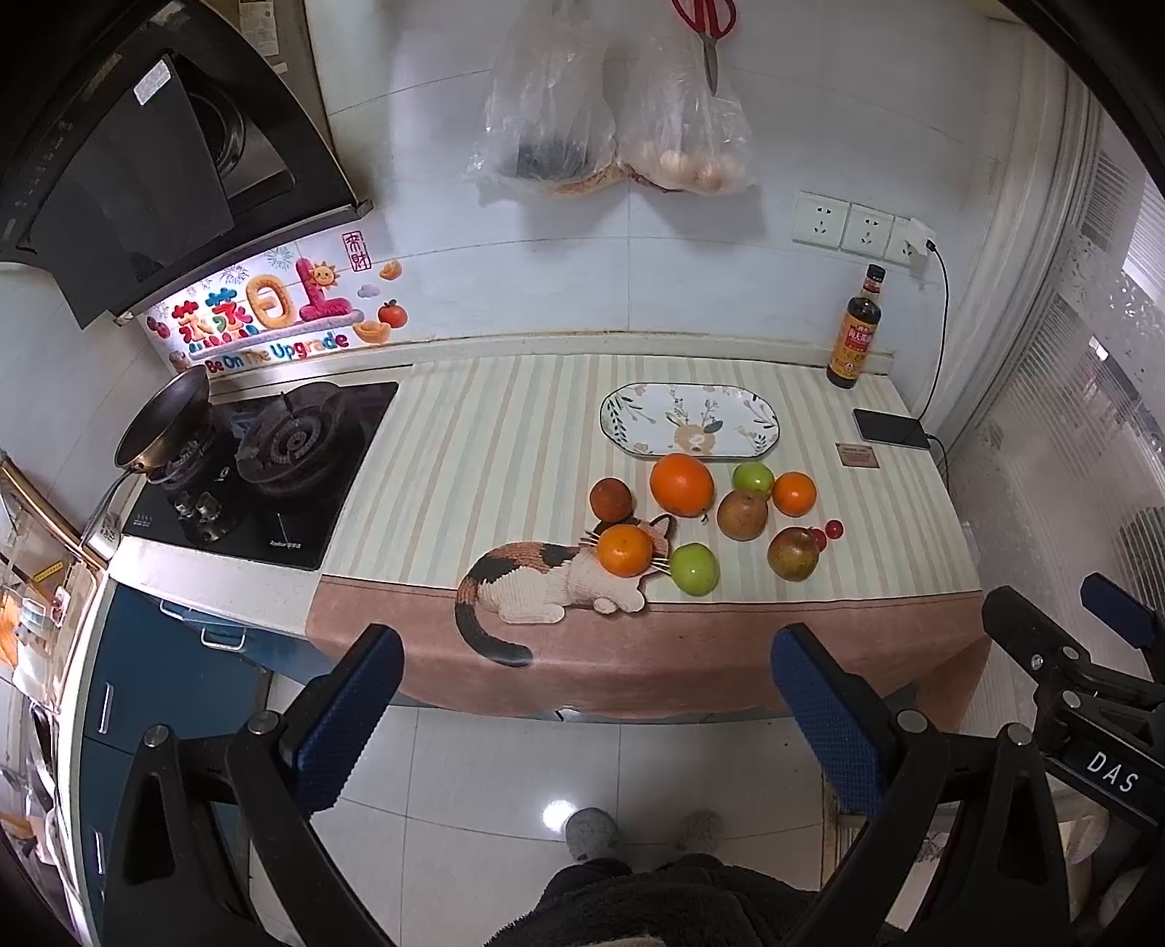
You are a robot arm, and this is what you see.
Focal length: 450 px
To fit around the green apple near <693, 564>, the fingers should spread 5.6 centimetres.
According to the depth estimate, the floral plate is 67.9 centimetres from the camera.
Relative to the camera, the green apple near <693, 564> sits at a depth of 49.0 centimetres.
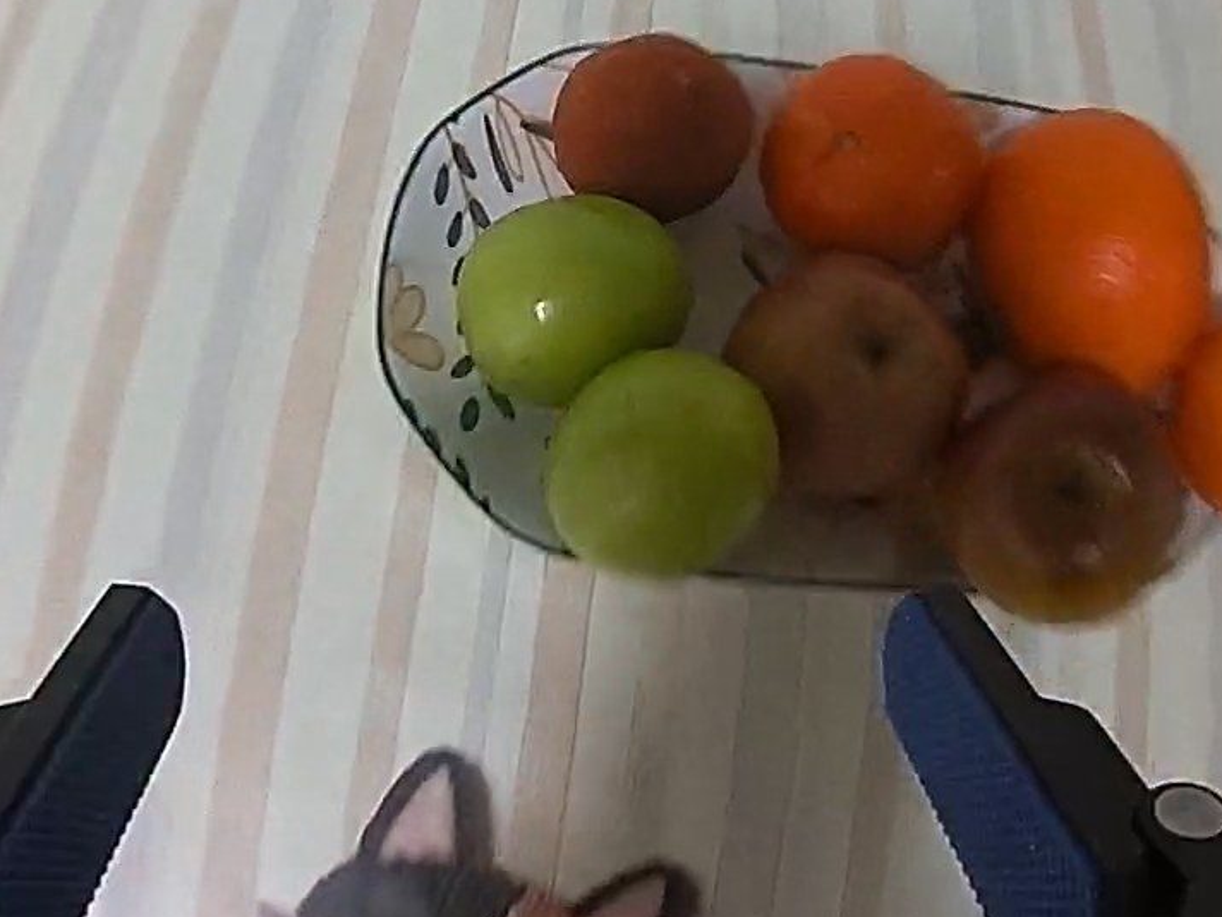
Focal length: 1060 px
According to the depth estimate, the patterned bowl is 30.8 centimetres from the camera.
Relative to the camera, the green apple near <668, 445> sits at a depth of 22.4 centimetres.
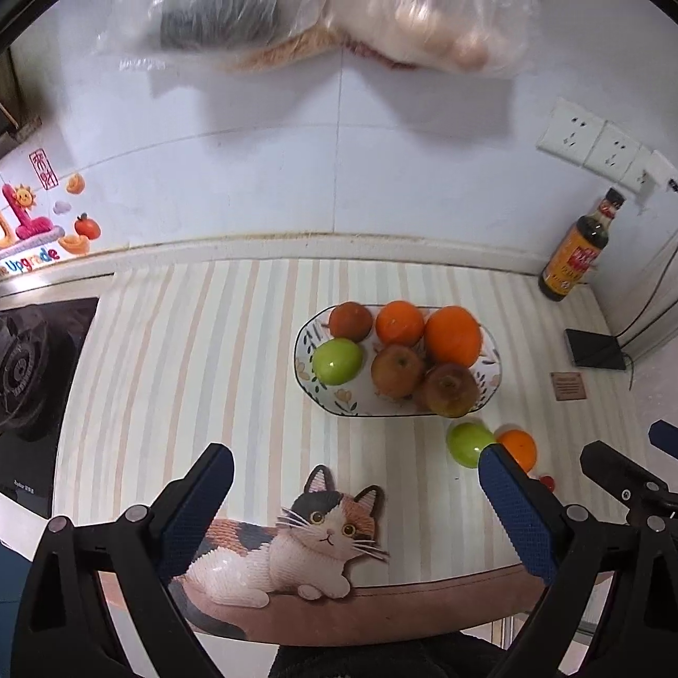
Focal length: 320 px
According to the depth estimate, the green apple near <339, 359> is 36.0 centimetres from the camera.
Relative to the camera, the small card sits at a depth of 43.1 centimetres.
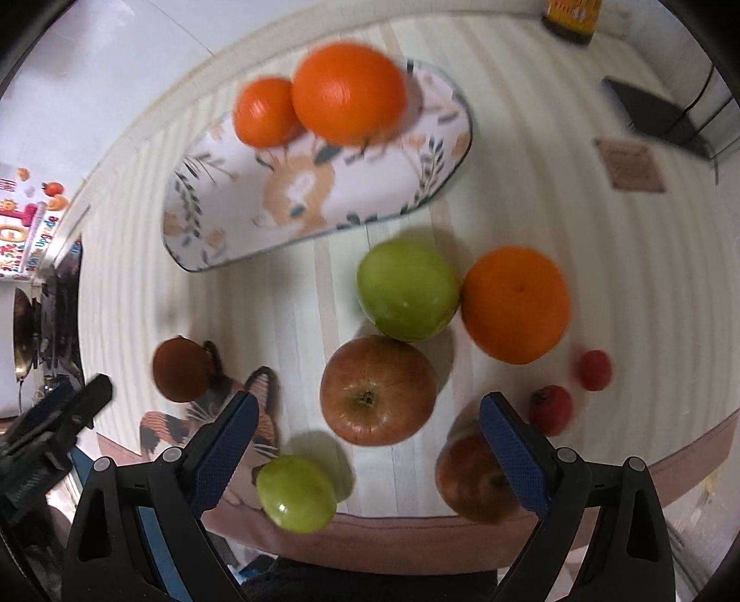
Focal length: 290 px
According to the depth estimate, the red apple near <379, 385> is 12.7 centimetres from the camera.
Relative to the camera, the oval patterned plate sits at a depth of 21.2 centimetres.
